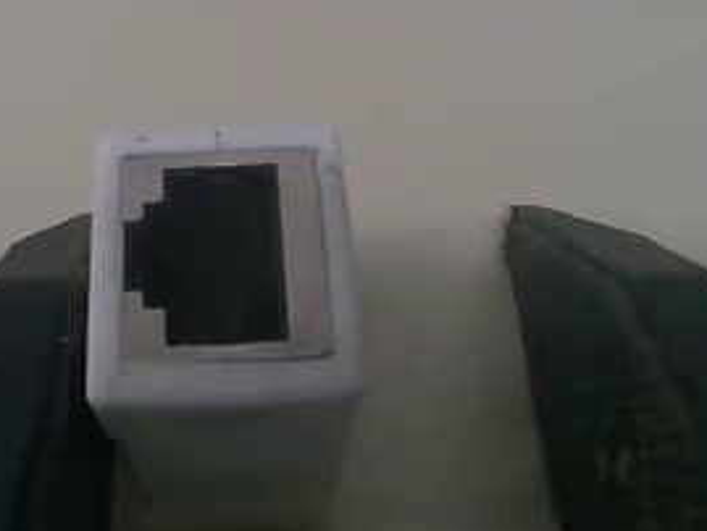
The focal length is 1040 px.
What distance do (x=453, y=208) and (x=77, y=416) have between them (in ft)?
0.159

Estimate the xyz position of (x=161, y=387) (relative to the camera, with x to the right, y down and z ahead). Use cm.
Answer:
(-1.3, 0.8, 7.0)

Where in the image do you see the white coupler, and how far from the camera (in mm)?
(219, 306), 75 mm

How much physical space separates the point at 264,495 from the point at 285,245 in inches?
0.93

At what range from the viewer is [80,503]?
0.074m

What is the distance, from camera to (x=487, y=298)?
0.341 ft

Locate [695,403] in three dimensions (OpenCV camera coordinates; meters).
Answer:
(0.022, 0.009, 0.071)

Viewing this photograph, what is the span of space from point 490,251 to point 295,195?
0.113 feet

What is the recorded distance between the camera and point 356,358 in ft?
0.238

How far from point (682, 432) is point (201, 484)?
0.037m

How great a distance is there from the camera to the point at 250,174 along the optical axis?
0.254ft

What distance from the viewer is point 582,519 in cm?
8.7

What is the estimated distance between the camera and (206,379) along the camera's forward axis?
2.79 inches

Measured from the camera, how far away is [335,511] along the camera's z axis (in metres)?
0.095

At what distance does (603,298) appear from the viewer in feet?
0.270
